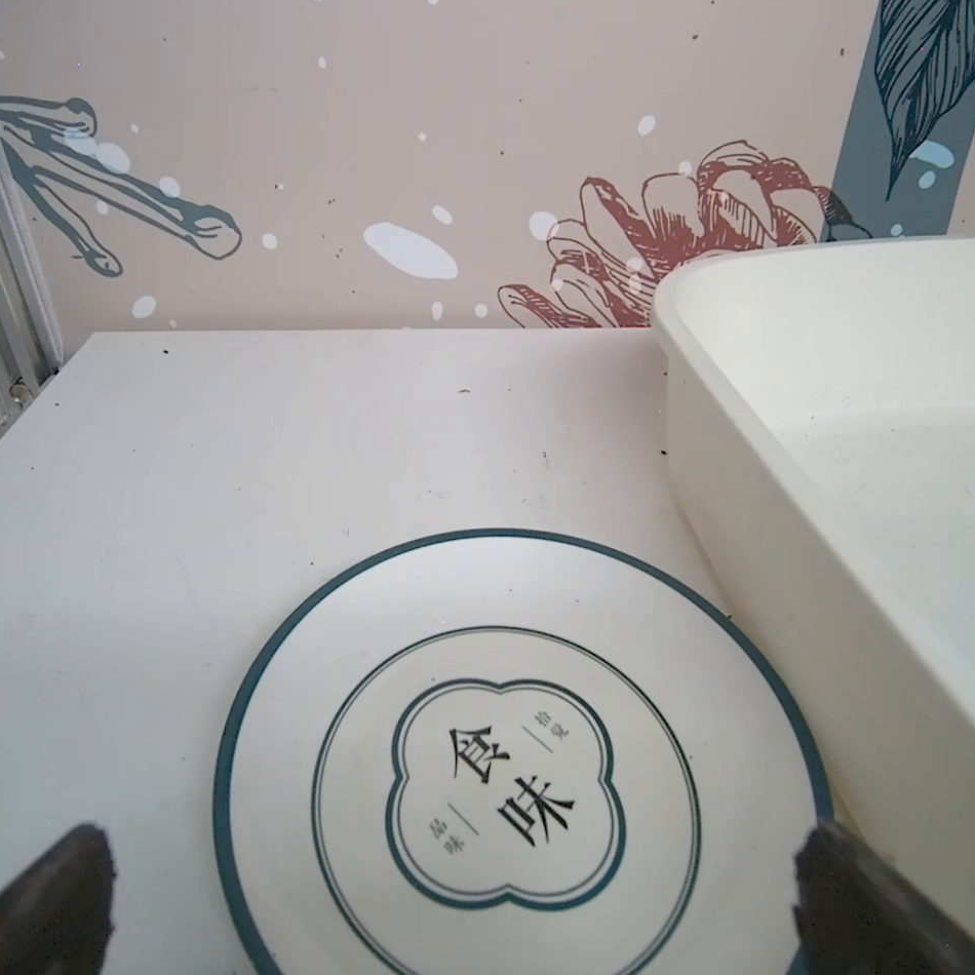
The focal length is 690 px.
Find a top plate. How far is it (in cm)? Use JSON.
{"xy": [520, 775], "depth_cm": 22.0}
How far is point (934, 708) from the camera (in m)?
0.143
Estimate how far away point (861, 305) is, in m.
0.352
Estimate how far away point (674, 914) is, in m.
0.189
